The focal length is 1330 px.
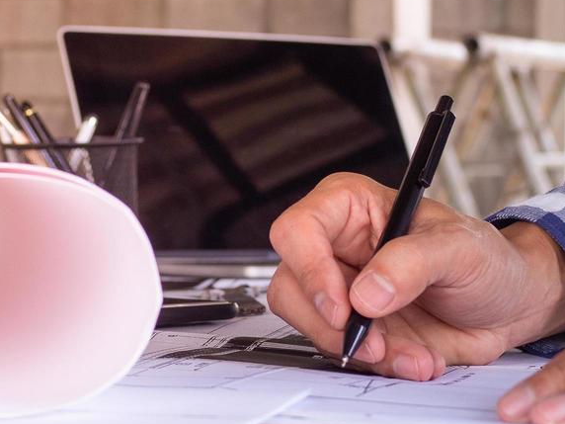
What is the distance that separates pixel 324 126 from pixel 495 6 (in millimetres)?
4516

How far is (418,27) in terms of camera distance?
504cm

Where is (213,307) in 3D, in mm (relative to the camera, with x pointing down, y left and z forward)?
(73, 52, 1008)

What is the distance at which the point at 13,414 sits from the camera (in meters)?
0.55

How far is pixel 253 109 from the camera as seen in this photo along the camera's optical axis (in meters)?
1.59

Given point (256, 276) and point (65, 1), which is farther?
point (65, 1)

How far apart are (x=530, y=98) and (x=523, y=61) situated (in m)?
0.14

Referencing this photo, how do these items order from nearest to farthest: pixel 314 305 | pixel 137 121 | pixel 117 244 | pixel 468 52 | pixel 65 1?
1. pixel 117 244
2. pixel 314 305
3. pixel 137 121
4. pixel 468 52
5. pixel 65 1

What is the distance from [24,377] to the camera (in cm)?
61

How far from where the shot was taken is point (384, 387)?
714 mm

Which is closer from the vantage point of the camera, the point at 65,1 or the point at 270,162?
the point at 270,162

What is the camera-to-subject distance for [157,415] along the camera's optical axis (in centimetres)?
58

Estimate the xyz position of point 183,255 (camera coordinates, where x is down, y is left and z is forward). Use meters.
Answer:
(0.05, 0.11, 1.51)

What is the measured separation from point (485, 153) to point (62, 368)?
5.15 m

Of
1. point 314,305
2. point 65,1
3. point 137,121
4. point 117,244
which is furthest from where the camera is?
point 65,1

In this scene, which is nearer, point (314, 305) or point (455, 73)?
point (314, 305)

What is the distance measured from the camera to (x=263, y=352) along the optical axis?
0.82 m

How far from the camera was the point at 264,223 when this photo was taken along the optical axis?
1577 millimetres

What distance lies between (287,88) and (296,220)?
0.86 meters

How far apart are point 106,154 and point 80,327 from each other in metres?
0.52

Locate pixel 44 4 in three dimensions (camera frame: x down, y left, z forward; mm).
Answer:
(-1000, 1139, 6284)

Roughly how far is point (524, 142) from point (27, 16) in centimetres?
280

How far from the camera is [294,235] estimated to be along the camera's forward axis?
78cm
